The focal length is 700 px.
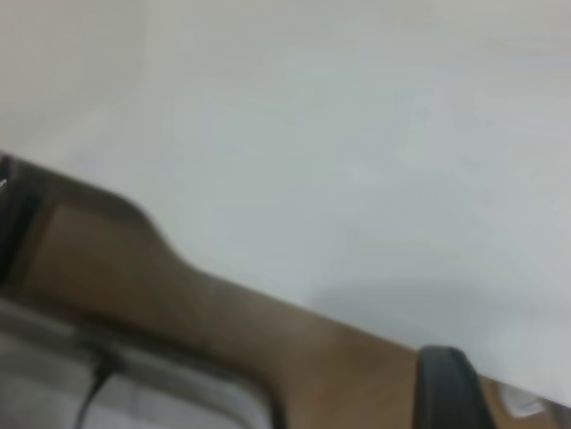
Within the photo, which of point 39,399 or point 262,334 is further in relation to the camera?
point 262,334

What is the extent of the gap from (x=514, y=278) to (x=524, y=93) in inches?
4.22

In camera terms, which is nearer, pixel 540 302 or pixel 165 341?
pixel 540 302

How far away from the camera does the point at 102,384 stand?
0.759m

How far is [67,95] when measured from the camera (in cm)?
41.9

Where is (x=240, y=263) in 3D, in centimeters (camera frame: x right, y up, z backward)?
(-2.6, -2.8, -41.0)

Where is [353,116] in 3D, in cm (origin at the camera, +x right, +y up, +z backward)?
(4.0, 5.8, -41.4)

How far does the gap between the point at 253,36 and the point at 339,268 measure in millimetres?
146

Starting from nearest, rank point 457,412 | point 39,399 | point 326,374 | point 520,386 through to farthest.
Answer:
1. point 457,412
2. point 520,386
3. point 39,399
4. point 326,374

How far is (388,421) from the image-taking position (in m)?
1.294

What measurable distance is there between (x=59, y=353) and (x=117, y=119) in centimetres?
46.2

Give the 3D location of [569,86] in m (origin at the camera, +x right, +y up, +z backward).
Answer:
(0.164, 0.074, -0.412)

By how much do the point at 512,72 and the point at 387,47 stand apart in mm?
73

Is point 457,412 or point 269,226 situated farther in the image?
point 269,226

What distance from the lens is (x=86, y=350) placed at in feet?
2.802

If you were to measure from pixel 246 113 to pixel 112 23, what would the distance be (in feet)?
0.316

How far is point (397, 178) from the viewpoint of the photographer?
411 mm

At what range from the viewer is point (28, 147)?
417 mm

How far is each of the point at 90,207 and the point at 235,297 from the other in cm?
32.8

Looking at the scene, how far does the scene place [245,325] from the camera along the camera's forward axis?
1.321 metres

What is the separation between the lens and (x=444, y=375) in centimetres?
11.1

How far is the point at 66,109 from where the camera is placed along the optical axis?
41.8 centimetres

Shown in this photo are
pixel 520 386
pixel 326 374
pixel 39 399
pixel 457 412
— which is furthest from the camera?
pixel 326 374
